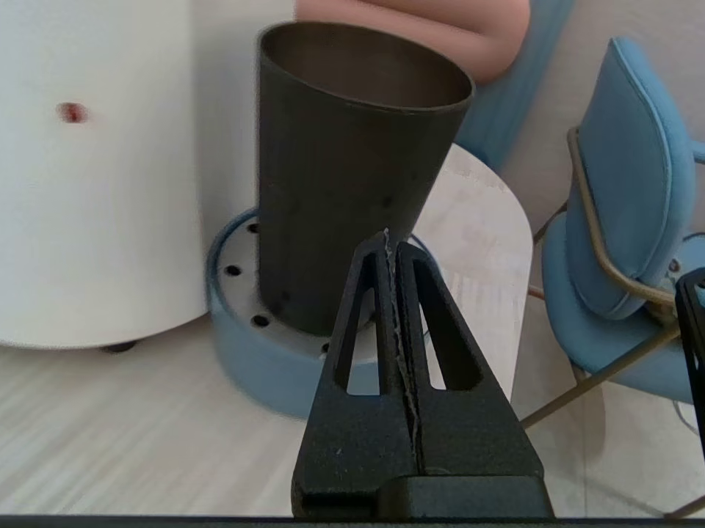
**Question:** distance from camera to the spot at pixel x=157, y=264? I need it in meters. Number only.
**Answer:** 0.214

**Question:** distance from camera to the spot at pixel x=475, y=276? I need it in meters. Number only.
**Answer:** 0.344

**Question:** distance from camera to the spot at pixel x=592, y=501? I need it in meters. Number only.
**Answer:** 1.024

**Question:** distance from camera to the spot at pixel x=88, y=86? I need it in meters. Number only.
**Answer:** 0.151

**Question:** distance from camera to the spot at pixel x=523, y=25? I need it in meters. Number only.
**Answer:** 0.993

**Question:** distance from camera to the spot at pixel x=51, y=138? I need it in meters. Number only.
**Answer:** 0.158

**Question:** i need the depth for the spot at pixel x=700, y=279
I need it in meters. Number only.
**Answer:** 0.467

